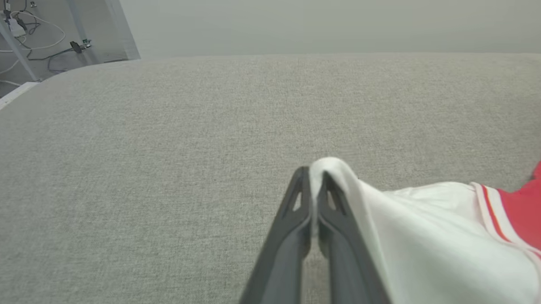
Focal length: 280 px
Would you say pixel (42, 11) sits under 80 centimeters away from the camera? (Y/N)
N
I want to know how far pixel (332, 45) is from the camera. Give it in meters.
Close to 0.607 meters.
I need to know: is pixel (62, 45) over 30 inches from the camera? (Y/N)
Y
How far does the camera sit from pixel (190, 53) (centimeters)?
65.4 centimeters or so.
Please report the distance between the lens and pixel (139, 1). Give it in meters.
Close to 0.587 meters.
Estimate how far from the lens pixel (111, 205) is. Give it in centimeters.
About 20.8 centimeters from the camera.
